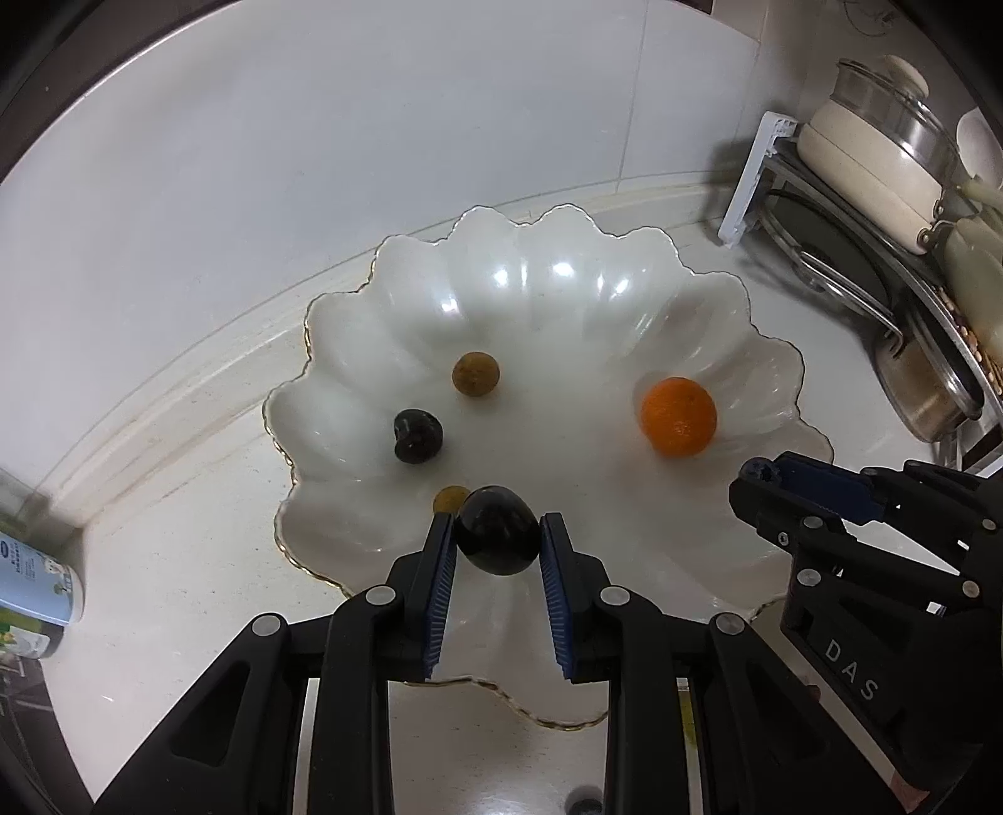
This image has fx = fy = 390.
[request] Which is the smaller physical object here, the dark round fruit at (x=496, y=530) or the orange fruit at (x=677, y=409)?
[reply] dark round fruit
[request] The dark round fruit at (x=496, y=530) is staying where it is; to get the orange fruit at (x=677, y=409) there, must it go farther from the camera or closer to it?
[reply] closer
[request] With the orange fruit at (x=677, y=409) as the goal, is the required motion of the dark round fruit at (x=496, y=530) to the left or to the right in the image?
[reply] right
